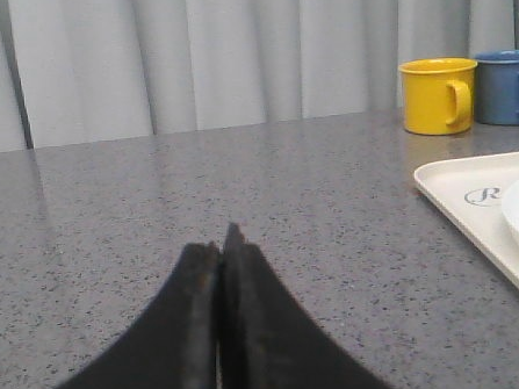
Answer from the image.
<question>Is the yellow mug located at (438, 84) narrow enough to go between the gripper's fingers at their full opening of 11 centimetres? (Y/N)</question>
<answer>Y</answer>
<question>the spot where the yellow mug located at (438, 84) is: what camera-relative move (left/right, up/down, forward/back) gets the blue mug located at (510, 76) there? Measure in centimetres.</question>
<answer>8 left; 1 down; 1 back</answer>
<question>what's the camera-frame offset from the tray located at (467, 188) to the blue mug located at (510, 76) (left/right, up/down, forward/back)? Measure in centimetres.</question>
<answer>10 right; 11 up; 14 forward</answer>
